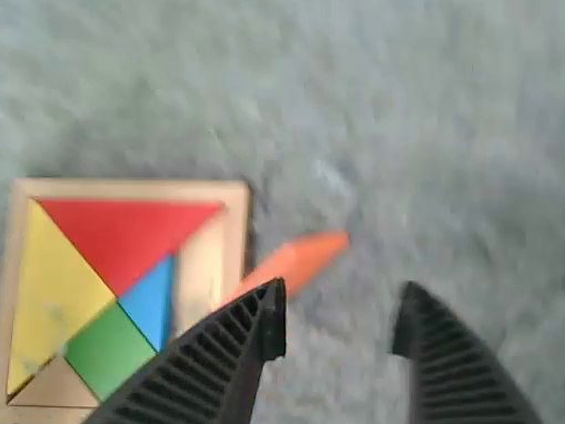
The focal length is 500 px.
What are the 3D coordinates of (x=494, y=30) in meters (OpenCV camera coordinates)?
(0.115, -0.099, 0.267)

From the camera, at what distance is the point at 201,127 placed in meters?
0.276

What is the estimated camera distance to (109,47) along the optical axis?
29.5cm

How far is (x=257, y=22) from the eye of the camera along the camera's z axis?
0.285 meters

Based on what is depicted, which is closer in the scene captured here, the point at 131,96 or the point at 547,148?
the point at 547,148

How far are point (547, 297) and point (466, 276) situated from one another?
3.9 cm

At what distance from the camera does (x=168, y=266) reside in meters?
0.255

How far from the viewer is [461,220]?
0.248 m

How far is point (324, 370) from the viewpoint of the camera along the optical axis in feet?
0.801

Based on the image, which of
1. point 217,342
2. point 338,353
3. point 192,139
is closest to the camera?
point 217,342

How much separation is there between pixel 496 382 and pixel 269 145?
0.197 meters

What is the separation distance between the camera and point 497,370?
0.091 m

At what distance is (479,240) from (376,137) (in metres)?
0.075

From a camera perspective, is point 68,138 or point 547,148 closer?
point 547,148

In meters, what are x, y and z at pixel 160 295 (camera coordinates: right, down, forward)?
(-0.059, 0.041, 0.251)

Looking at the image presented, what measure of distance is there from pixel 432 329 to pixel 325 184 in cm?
16.1

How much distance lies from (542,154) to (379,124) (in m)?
0.085

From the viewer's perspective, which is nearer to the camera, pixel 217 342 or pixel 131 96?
pixel 217 342

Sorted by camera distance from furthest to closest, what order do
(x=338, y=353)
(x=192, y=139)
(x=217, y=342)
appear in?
(x=192, y=139) > (x=338, y=353) > (x=217, y=342)

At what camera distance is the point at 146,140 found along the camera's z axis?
0.279 meters

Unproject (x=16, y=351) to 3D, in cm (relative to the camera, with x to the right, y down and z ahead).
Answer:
(-13.0, 6.8, 25.7)

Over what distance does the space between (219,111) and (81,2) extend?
0.110 meters

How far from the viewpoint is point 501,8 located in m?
0.269
